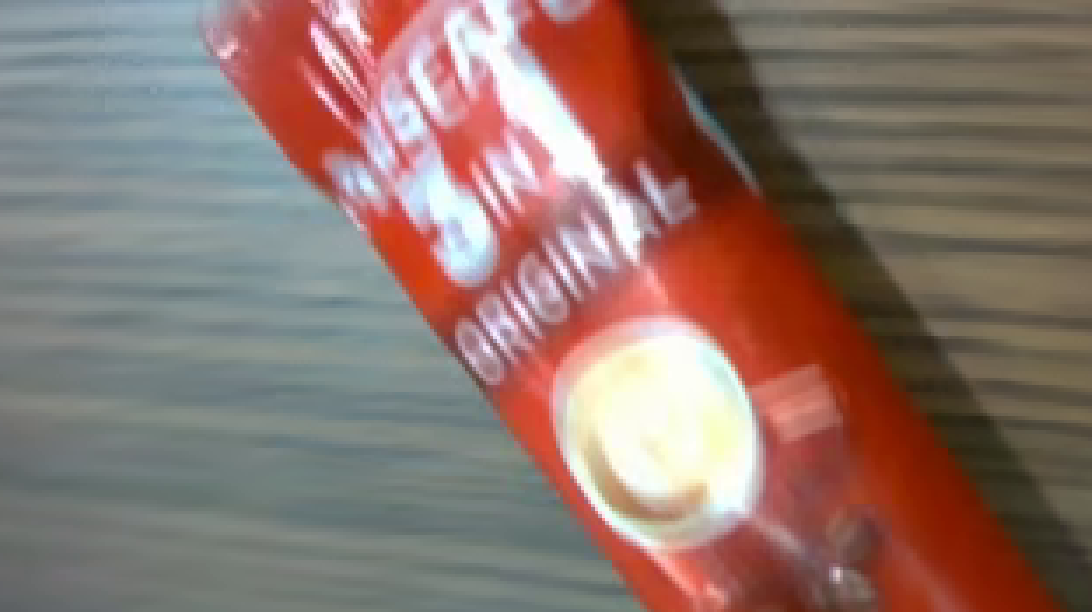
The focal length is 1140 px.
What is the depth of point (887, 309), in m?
0.091
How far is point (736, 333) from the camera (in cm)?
8.1
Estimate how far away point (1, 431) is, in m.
0.119
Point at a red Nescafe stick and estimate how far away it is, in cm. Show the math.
Pixel: (456, 78)
Edges: (625, 574), (897, 389)
Size in the image = √((897 - 625)² + (574 - 389)²) = 329 px
True size ≈ 2.5 cm
Distance = focal length × true size / size in the image = 1140 × 2.5 / 329 = 8.7 cm
